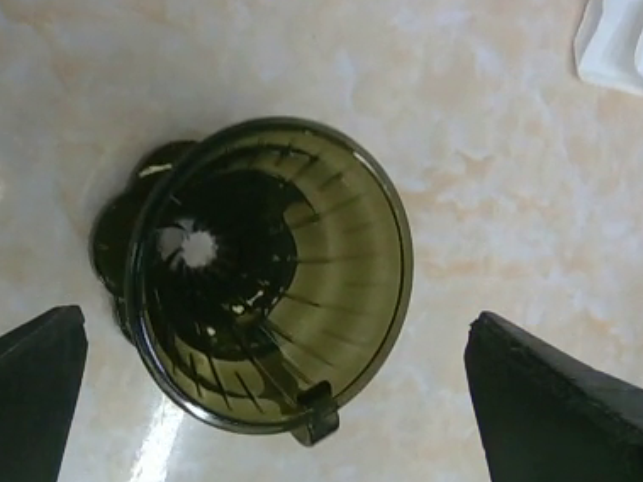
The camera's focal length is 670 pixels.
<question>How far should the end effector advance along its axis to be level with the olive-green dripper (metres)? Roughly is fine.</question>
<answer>0.11</answer>
